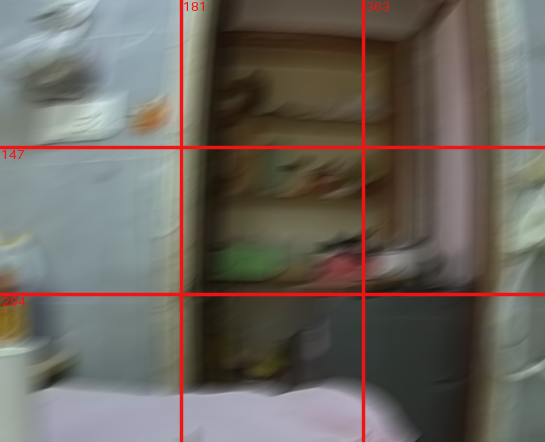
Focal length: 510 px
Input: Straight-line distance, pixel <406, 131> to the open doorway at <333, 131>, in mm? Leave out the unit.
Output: 355
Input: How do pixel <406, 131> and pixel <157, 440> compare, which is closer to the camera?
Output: pixel <157, 440>
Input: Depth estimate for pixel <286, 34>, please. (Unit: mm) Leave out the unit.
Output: 2358
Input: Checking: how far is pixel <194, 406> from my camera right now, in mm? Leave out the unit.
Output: 601
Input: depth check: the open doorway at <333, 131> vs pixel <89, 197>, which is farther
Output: open doorway at <333, 131>
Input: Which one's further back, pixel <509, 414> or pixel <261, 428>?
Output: pixel <509, 414>
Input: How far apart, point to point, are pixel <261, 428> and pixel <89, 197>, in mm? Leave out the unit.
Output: 685
